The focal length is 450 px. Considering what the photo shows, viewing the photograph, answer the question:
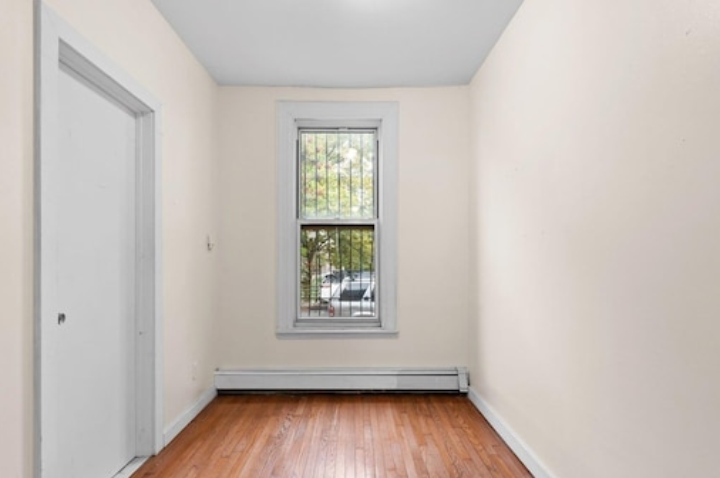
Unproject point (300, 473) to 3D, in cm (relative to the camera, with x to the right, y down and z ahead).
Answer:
(-32, 126, 238)

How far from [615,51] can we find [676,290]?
92 cm

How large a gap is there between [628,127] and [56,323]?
228cm

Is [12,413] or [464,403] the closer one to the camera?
[12,413]

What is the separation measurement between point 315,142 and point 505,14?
1.85 m

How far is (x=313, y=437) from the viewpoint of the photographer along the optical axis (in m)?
2.87

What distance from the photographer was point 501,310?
119 inches

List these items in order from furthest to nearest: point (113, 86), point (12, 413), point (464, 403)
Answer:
point (464, 403)
point (113, 86)
point (12, 413)

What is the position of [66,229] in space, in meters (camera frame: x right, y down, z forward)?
(-1.30, -0.04, 1.99)

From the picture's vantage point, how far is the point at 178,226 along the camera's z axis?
9.94 feet

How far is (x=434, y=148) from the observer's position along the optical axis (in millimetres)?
3937

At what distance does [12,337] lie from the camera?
1538mm

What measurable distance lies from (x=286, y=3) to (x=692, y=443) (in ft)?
9.01

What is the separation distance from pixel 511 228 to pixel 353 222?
1.52 meters

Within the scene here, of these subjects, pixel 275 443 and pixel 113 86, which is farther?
pixel 275 443

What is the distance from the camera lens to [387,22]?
286 centimetres

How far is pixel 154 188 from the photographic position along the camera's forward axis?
2.67 m

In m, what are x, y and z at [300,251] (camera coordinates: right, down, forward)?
(-0.52, 0.11, 3.99)

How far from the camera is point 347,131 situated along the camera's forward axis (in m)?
4.04

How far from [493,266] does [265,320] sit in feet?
6.39

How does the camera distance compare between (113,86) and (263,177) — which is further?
(263,177)

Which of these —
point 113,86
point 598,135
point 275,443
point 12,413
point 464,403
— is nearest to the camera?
point 12,413

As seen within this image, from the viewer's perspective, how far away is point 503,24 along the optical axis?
2.92 m
